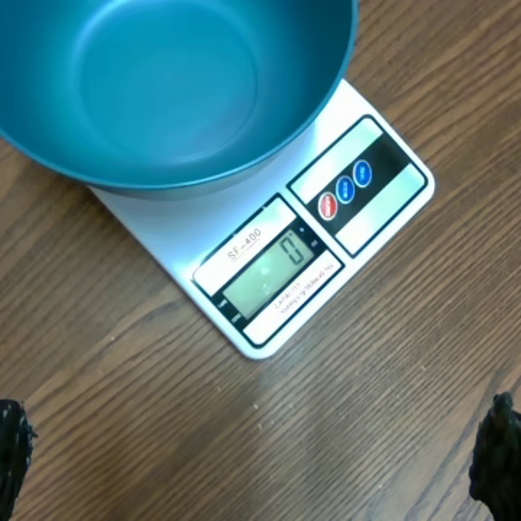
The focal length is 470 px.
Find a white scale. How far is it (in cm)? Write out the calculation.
Location: (262, 245)
Edges: (175, 279), (368, 102)
Size in the image = sqrt((368 - 175)^2 + (279 - 102)^2) = 262 px
True size ≈ 15.2 cm
Depth = focal length * true size / size in the image = 470 * 15.2 / 262 = 27.3 cm
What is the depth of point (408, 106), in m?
0.30
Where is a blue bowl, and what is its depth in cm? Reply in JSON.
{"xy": [149, 93], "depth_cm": 25.1}
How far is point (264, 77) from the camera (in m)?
0.26
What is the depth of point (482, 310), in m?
0.28
